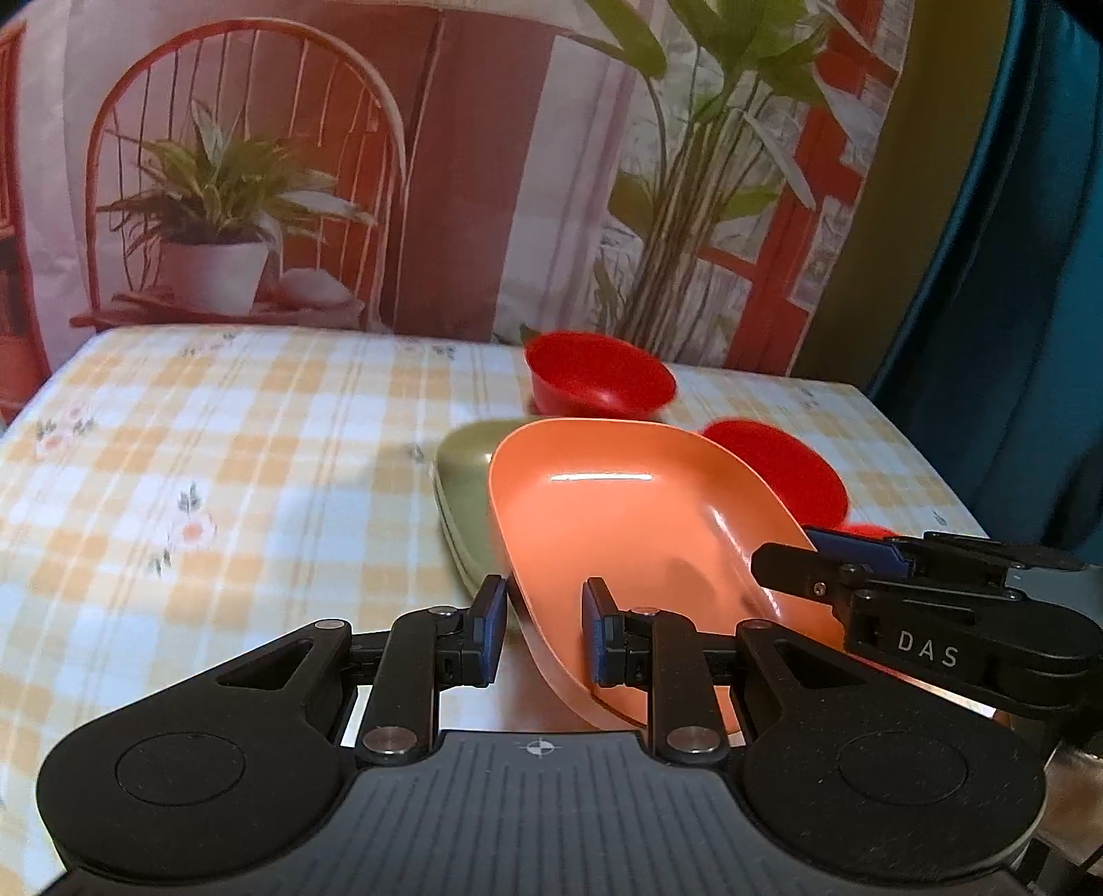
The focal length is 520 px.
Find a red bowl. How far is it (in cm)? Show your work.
Pixel: (584, 374)
Edges: (530, 372), (673, 377)
Span in the image = √((673 - 530)² + (377 - 372)²) = 143 px
Actual span ≈ 11.5 cm
Depth = focal length × actual span / span in the image = 520 × 11.5 / 143 = 41.8 cm
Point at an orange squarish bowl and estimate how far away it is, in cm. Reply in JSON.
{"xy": [649, 508], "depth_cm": 23.4}
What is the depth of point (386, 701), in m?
0.068
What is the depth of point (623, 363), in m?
0.429
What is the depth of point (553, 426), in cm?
22.7
